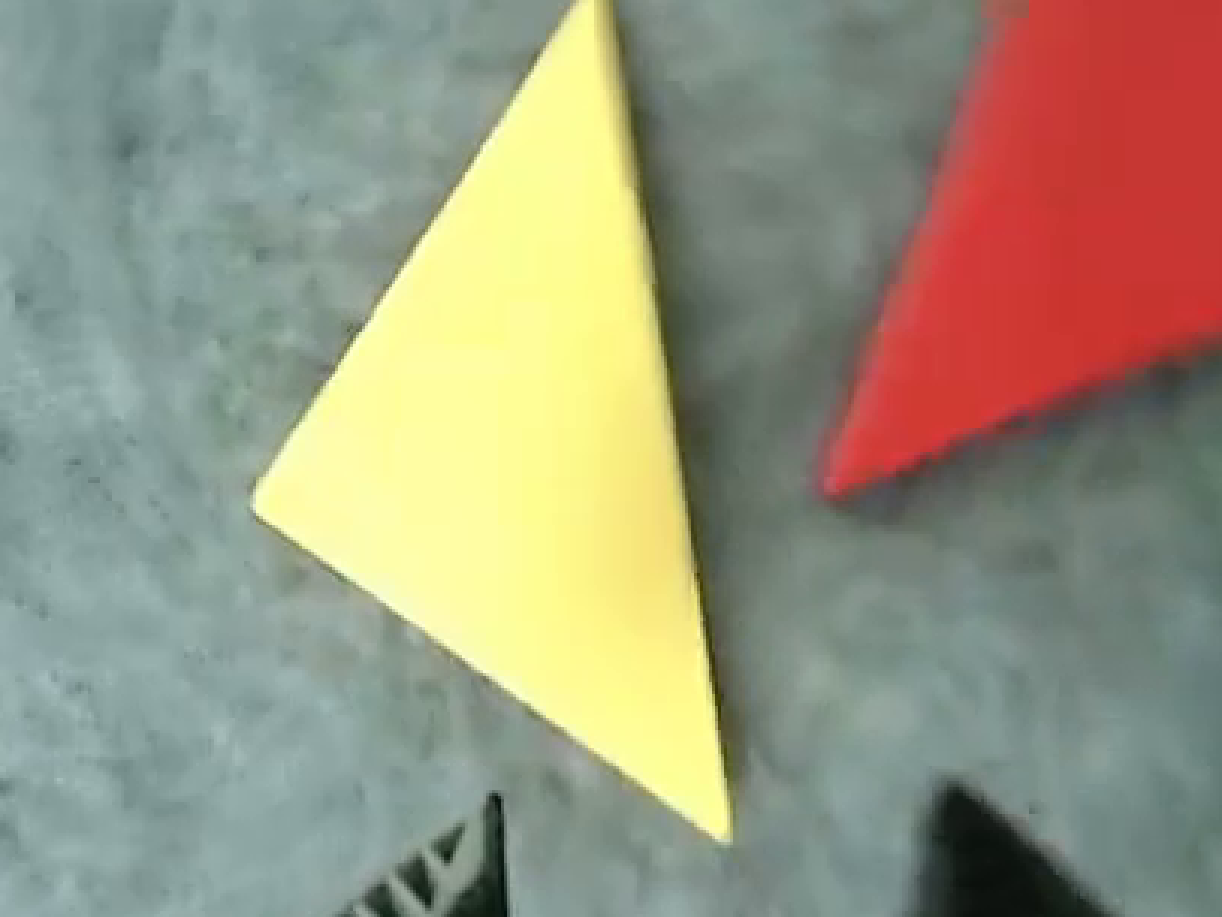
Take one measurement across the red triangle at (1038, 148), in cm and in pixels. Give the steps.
Physical size ≈ 3.7 cm
Endpoints: (988, 24), (1128, 368)
Apparent size = √((1128 − 988)² + (368 − 24)²) = 371 px
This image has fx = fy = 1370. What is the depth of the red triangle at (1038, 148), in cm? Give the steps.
Distance = focal length × physical size / apparent size = 1370 × 3.7 / 371 = 13.7 cm
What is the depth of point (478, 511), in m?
0.15
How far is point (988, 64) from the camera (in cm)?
13.8
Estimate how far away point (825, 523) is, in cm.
15.1
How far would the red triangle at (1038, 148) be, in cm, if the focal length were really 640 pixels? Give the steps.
Distance = focal length × physical size / apparent size = 640 × 3.7 / 371 = 6.4 cm
